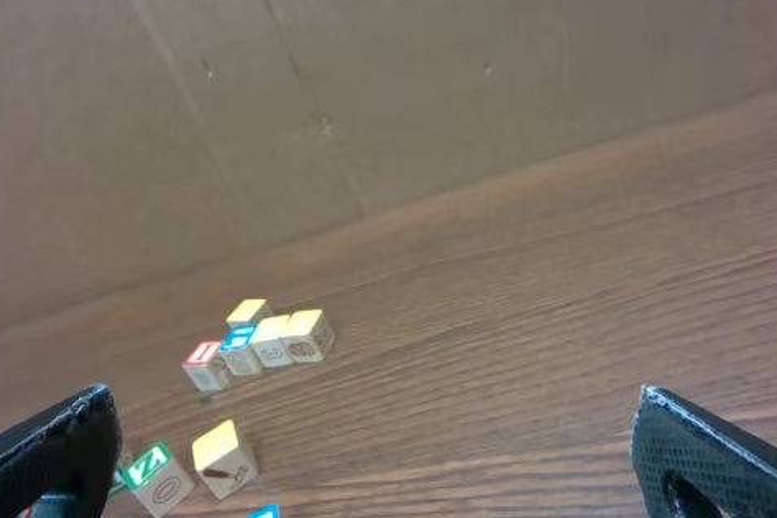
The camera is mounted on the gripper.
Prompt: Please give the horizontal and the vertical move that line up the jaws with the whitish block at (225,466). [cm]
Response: 9.6 left / 21.6 down

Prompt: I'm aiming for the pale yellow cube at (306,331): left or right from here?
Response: left

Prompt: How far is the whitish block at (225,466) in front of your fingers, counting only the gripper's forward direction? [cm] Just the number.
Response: 17.3

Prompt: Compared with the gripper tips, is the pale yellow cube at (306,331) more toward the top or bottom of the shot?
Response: top

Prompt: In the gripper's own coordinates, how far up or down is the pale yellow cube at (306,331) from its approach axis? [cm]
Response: 18.8 down

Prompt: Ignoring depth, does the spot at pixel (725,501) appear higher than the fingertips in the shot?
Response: no

